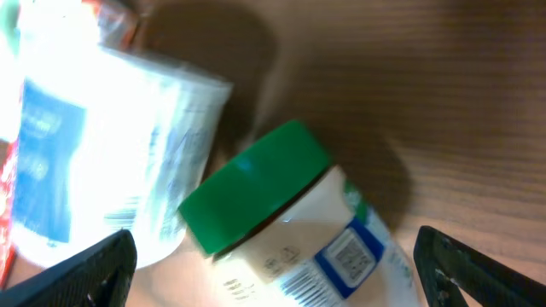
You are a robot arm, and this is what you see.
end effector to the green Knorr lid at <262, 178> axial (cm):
0.7
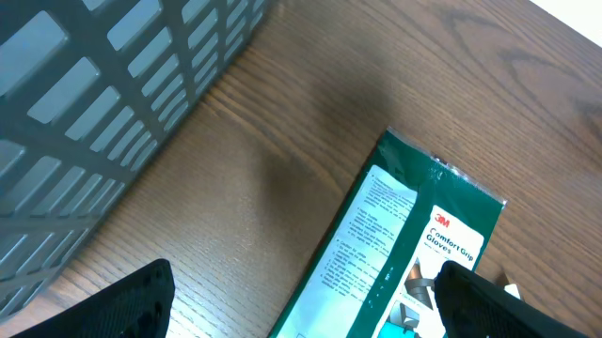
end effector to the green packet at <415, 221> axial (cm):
15.9
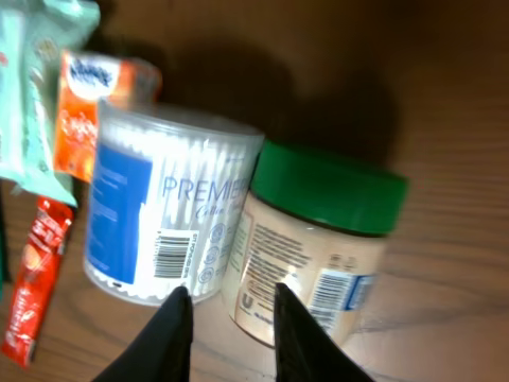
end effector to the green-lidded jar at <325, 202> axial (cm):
4.5
